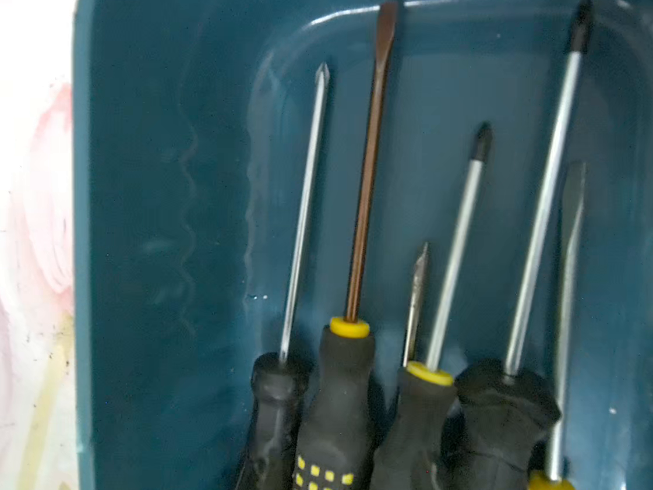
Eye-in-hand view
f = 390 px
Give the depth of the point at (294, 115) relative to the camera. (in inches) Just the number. 5.8
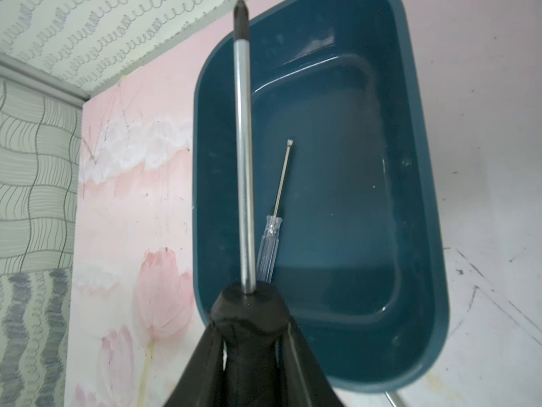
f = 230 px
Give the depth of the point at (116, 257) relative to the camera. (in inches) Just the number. 13.3
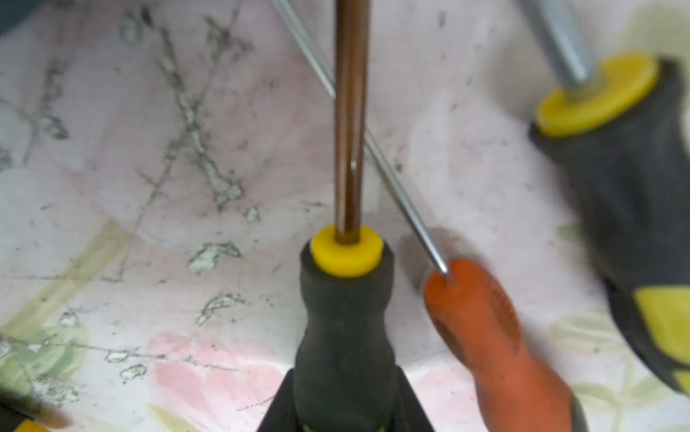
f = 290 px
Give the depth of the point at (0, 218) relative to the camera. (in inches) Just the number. 3.1
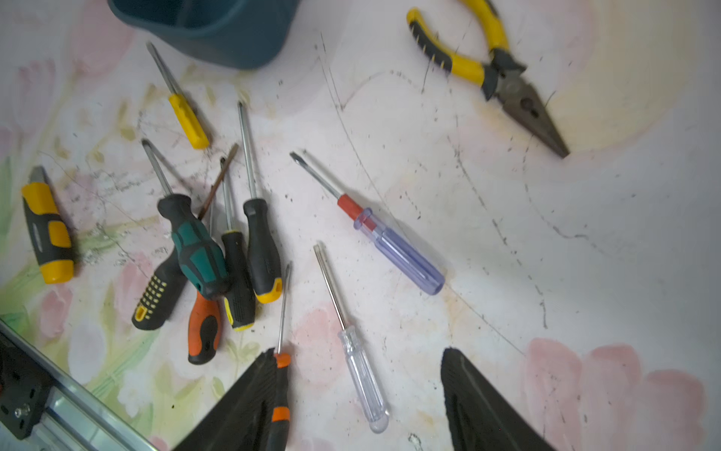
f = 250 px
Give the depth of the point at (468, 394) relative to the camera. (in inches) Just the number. 2.9
